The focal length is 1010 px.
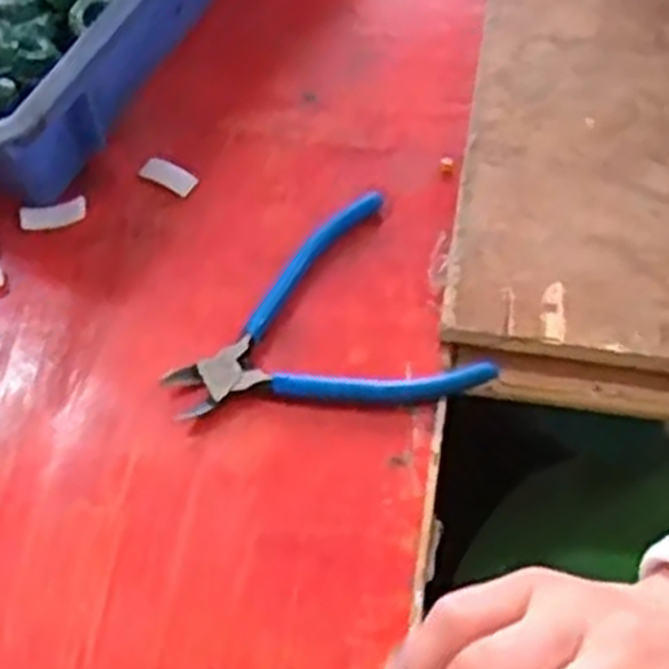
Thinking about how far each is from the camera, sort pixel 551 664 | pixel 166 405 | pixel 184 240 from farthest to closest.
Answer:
1. pixel 184 240
2. pixel 166 405
3. pixel 551 664

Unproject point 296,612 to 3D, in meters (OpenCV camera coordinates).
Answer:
(-0.016, 0.119, 0.432)

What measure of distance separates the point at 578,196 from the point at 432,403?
0.134 meters

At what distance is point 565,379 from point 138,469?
0.205m

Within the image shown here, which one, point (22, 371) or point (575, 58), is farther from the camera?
point (575, 58)

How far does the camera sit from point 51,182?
52.5 centimetres

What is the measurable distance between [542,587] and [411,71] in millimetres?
349

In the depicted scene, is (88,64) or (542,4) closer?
(88,64)

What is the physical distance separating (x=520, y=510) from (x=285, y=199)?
0.207 metres

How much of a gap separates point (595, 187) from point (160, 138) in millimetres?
236

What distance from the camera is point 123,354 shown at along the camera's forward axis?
494 mm

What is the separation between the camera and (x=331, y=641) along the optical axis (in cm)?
42.8

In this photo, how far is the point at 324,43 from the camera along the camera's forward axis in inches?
22.88

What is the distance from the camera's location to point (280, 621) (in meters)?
0.430

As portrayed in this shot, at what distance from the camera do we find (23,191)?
534 millimetres

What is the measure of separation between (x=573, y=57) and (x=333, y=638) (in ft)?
1.105

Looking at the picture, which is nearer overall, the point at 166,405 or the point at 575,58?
the point at 166,405

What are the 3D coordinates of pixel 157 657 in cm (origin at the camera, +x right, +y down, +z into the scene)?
(-7.4, 13.4, 42.2)

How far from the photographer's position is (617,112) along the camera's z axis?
1.774 ft

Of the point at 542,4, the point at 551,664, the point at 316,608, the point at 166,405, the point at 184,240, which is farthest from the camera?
the point at 542,4

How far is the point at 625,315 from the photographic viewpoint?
475 millimetres

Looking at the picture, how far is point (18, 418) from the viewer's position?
0.481 m

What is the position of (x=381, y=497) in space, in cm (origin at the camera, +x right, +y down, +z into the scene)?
(2.1, 7.3, 45.4)
